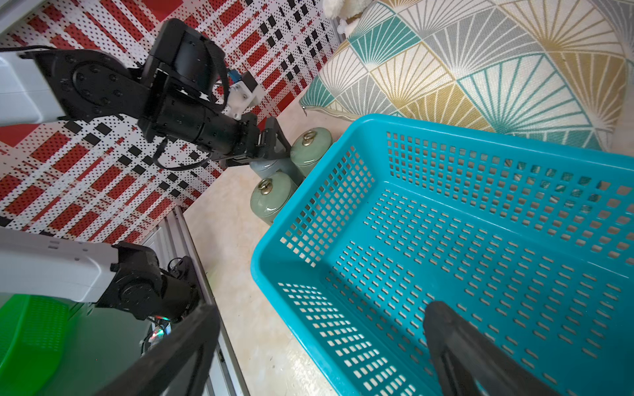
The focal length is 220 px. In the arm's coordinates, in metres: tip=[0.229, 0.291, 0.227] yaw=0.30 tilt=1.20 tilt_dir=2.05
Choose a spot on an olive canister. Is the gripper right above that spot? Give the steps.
Olive canister: at (274, 190)
Going straight down, the gripper lands at: (395, 366)
Error right in the image ≈ -0.131 m
Error up in the image ≈ 0.209 m
Image right, in the arm's axes = (cos(yaw), sin(yaw)) = (cos(0.30), sin(0.30)) = (0.955, 0.296)
Image up, in the arm's axes = (-sin(yaw), cos(yaw)) = (-0.296, 0.955)
Move = error right · image right + error up · image up = -0.131 · (0.955, 0.296) + 0.209 · (-0.296, 0.955) = (-0.187, 0.161) m
New position = tip + move = (0.229, 0.291) + (-0.187, 0.161) = (0.042, 0.452) m
Length of the move = √((-0.187)² + 0.161²) = 0.247 m
Lined up (within 0.02 m)? 0.247 ≥ 0.02, so no
